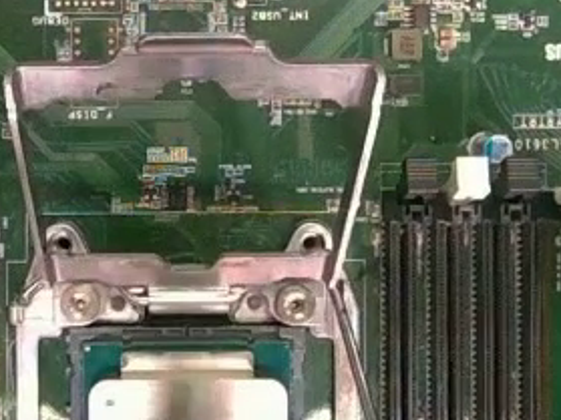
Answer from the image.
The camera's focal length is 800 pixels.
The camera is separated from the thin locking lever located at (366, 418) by seven inches.
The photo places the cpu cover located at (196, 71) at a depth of seven inches.
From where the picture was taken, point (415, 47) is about seven inches away.
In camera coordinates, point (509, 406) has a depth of seven inches.
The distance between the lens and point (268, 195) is seven inches.
